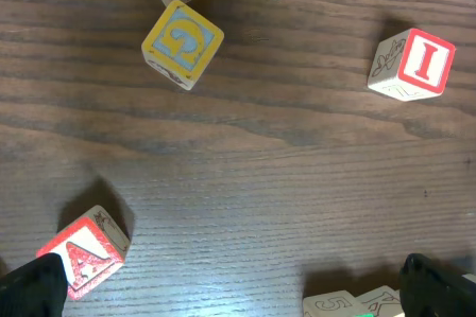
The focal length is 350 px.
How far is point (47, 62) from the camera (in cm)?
18.4
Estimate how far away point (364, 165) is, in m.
0.218
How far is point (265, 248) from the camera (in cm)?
20.8
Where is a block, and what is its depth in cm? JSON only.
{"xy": [183, 40], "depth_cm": 16.7}
